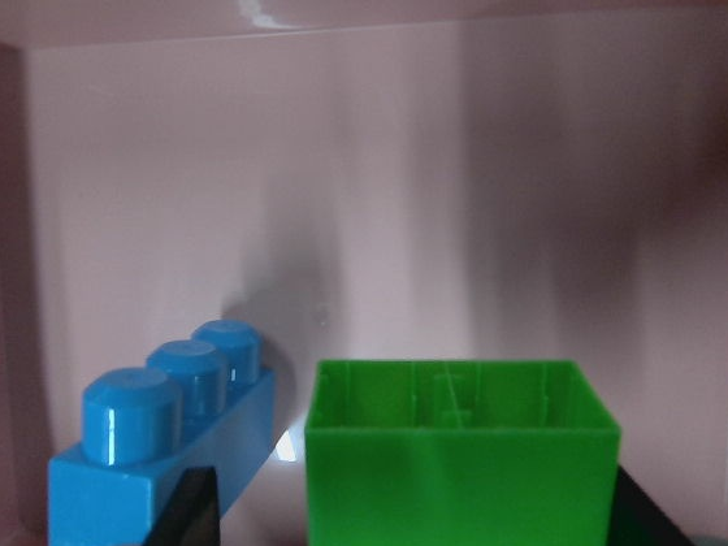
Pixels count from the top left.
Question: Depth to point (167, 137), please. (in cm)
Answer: 24.6 centimetres

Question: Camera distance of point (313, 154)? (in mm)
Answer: 237 millimetres

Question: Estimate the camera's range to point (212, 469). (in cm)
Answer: 14.3 centimetres

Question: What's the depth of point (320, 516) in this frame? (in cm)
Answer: 12.3 centimetres

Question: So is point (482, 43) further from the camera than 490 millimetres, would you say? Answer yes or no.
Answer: no

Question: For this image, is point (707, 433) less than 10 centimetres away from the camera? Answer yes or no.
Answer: no

